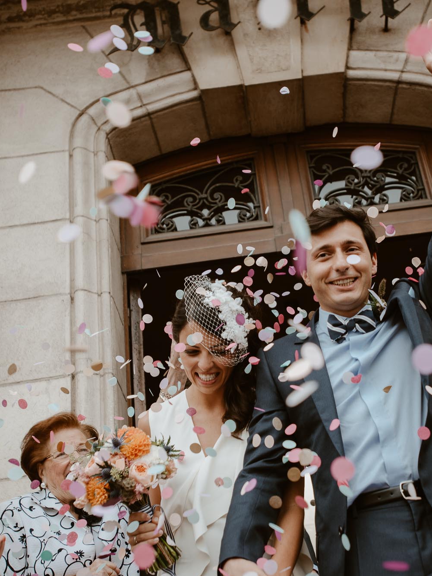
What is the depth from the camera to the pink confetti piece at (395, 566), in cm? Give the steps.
Edge pixels: (381, 565), (409, 567)
True span across the line of sight ~ 8.2 cm
Span in pixels = sqrt((409 - 381)**2 + (567 - 565)**2) = 28 px
Focal length ~ 690 px
Distance from the camera = focal length * true span / span in pixels = 690 * 8.2 / 28 = 202.1 cm
